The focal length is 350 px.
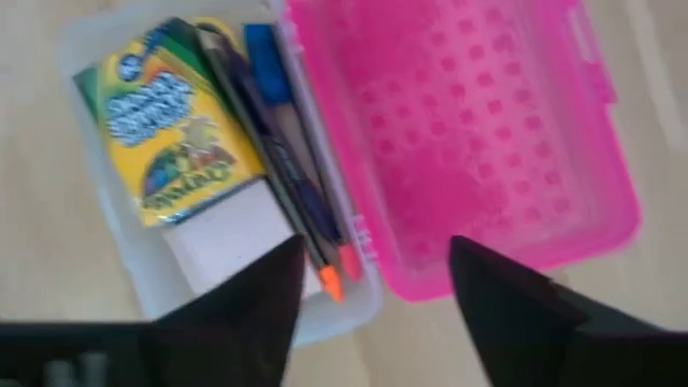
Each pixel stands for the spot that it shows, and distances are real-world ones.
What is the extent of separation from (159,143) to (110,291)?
121mm

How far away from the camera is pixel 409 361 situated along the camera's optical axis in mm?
228

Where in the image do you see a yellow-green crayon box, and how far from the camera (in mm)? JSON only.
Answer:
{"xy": [177, 118], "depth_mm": 188}

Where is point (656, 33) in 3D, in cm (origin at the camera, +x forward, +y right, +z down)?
(21.8, 20.0, -10.1)

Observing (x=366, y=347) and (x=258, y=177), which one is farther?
(x=366, y=347)

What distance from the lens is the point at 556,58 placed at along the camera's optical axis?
0.619 ft

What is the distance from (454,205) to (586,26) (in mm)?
144

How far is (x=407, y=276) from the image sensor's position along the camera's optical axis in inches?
8.56

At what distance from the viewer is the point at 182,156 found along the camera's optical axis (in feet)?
0.62

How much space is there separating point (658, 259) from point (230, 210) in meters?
0.27

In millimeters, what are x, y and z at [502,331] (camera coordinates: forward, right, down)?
(75, 35, 31)

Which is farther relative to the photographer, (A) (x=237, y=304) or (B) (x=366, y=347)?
(B) (x=366, y=347)

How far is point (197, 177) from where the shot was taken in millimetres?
189

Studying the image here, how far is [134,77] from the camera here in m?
0.19

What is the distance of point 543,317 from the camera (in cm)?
6.2

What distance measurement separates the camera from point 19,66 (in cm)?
23.5

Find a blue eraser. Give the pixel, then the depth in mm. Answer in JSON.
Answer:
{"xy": [261, 48], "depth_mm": 218}

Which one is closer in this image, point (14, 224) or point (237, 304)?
point (237, 304)

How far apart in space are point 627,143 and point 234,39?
0.26 meters
